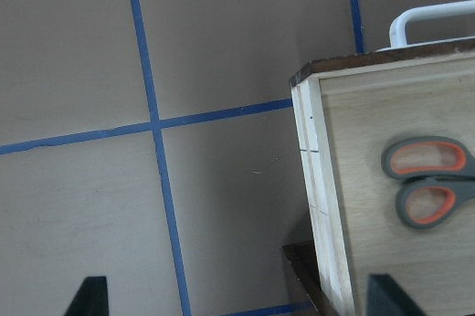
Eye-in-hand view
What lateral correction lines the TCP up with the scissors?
About 0.194 m to the right, I think.

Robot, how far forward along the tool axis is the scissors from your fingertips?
0.200 m from the fingertips.

